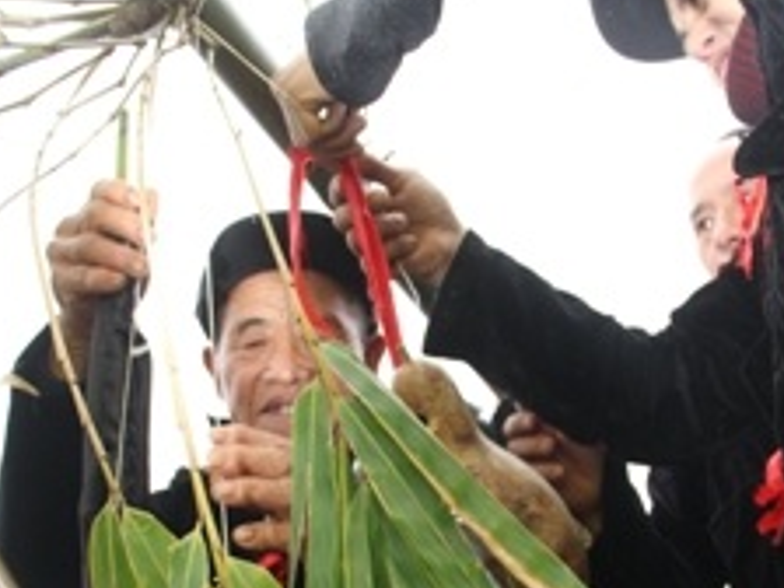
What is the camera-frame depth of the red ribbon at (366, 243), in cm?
124.1
